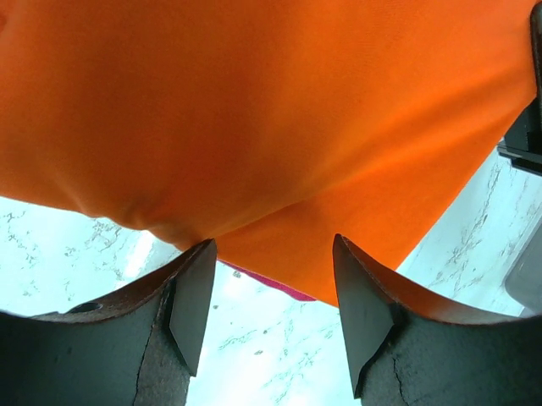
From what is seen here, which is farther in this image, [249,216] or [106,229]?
[106,229]

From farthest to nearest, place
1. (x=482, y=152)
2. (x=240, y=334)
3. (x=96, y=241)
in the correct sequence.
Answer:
1. (x=240, y=334)
2. (x=96, y=241)
3. (x=482, y=152)

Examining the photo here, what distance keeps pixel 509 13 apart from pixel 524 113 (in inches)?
2.55

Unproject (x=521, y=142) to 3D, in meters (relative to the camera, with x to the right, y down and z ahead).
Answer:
(0.151, -0.038, 0.201)

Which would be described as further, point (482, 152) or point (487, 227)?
point (487, 227)

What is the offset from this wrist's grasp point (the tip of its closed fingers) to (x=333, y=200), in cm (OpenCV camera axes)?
(3.0, -2.1, 1.5)

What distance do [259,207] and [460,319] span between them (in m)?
0.100

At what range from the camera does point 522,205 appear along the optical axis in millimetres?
521

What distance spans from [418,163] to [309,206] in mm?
61

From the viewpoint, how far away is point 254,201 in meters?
0.146

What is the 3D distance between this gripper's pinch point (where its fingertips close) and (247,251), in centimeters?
1.8

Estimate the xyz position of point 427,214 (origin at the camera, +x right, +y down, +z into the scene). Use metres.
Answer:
(0.083, 0.005, 0.180)

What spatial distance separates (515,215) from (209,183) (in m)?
0.562

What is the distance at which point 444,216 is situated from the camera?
412 mm

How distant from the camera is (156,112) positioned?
4.74 inches

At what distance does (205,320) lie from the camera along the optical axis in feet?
0.425

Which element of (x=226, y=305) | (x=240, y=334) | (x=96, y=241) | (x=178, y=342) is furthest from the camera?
(x=240, y=334)

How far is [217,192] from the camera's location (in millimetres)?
137

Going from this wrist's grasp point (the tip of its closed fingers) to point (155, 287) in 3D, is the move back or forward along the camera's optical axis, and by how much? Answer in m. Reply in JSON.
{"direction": "back", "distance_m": 0.060}

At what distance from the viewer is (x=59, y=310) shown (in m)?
0.216

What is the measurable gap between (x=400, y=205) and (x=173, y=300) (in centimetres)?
12.8

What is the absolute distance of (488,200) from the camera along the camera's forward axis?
45.7 centimetres

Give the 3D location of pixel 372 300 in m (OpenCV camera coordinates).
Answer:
(0.026, 0.026, 0.089)

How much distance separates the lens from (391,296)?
0.268ft

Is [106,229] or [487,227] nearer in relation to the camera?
[106,229]

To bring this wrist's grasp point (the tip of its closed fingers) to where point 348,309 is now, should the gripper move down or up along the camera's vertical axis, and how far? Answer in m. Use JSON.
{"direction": "down", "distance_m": 0.019}

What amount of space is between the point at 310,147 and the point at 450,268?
0.424m
